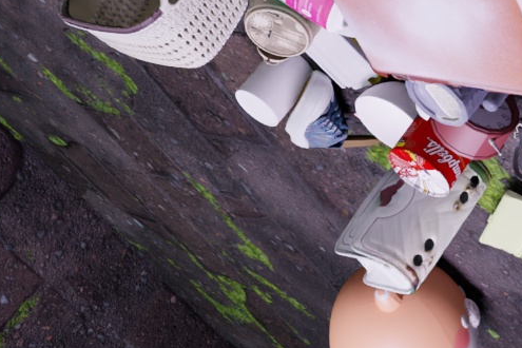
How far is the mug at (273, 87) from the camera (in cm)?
139.5
